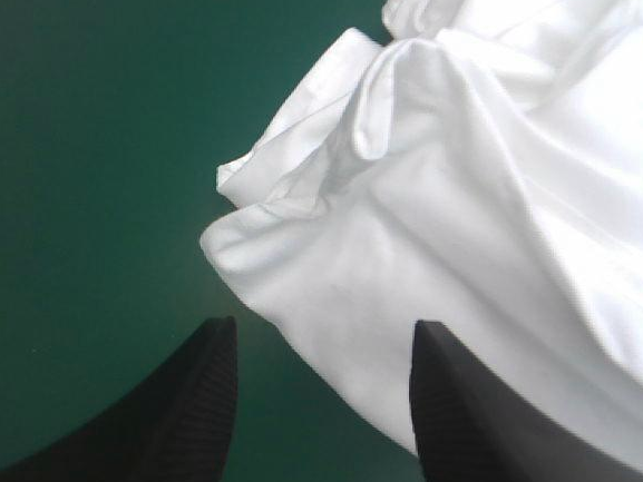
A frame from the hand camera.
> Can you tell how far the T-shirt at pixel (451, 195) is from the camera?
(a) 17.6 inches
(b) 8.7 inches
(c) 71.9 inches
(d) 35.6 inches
(b)
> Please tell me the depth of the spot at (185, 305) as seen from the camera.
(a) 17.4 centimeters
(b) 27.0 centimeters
(b)
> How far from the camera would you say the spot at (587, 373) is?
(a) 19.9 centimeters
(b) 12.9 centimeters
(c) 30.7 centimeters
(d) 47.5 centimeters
(a)
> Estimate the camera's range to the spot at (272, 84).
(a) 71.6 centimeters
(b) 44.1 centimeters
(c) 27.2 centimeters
(c)
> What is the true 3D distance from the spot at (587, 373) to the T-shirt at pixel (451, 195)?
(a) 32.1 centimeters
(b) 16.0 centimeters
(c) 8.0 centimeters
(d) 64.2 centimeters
(c)
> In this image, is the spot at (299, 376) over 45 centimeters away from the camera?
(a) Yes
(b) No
(b)
